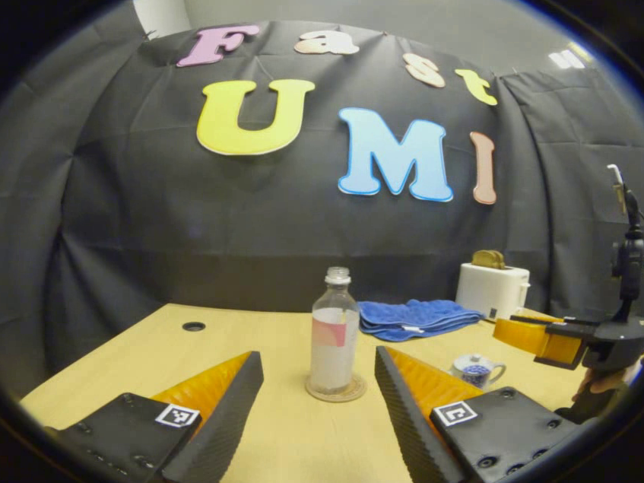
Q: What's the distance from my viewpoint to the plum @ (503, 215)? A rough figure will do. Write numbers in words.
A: Plum not visible.
